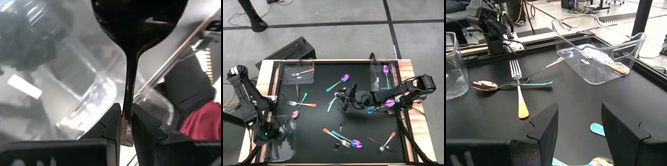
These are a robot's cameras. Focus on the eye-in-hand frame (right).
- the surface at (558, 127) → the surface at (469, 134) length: 16.9 cm
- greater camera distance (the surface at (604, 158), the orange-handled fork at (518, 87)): the orange-handled fork at (518, 87)
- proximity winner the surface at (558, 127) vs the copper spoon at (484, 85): the surface at (558, 127)
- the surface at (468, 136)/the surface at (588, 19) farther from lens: the surface at (588, 19)
